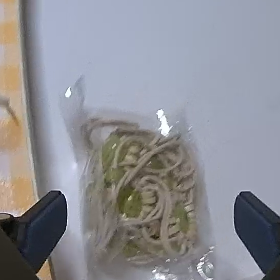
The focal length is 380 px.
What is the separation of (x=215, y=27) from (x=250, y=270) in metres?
0.196

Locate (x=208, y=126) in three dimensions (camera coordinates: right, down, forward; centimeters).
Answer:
(4.9, -0.9, 27.0)

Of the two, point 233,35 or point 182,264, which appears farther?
point 233,35

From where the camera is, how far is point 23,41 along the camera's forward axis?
0.807ft

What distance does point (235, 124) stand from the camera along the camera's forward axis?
27.7 centimetres

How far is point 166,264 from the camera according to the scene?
0.209 meters

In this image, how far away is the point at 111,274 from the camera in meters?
0.208

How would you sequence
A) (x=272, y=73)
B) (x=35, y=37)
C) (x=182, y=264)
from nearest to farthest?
(x=182, y=264)
(x=35, y=37)
(x=272, y=73)

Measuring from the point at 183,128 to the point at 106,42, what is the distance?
0.085 meters

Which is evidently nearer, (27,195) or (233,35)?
(27,195)

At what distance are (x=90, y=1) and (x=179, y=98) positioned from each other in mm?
104

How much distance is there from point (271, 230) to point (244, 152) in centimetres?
16.5

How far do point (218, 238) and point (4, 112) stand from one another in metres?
0.158

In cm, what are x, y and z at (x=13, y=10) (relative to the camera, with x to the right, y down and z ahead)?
(-9.6, -9.6, 26.7)

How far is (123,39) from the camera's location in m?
0.279

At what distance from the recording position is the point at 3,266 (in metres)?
0.078

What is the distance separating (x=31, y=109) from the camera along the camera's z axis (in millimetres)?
239

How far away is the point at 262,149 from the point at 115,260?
0.455 ft

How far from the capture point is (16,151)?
22.7 cm

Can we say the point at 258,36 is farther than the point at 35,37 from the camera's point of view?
Yes

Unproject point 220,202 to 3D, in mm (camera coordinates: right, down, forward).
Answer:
(53, 42, 249)

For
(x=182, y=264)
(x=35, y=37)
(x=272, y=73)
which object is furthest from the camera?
(x=272, y=73)

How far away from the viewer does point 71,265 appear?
0.206 m
